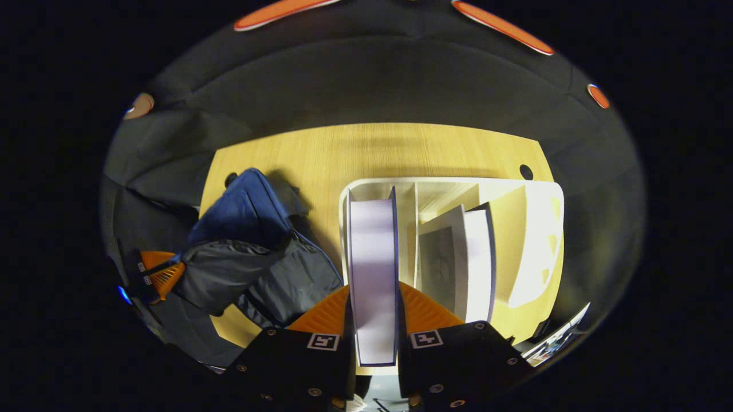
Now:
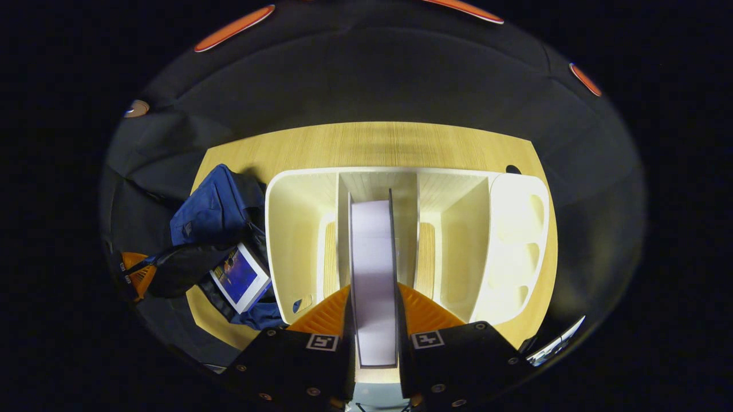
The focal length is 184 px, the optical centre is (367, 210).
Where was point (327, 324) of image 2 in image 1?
on the gripper
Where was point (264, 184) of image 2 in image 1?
[297, 188]
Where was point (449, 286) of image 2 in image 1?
hidden
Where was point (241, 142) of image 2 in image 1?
[258, 143]
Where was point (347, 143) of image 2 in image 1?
[378, 144]
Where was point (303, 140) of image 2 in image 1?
[330, 140]
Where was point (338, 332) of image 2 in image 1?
on the gripper
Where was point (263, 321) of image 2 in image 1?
hidden
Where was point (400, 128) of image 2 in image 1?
[426, 130]
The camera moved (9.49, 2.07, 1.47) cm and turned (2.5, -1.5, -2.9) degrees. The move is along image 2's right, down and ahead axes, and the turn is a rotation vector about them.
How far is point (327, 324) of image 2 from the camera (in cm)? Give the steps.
Match in image 1: it moves with the camera, so can't triangulate
Depth by eye ≈ 8.7 cm
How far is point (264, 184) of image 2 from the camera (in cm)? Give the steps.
Match in image 1: (297, 188)
Lens distortion: too large to triangulate
Depth by eye ≈ 40.4 cm
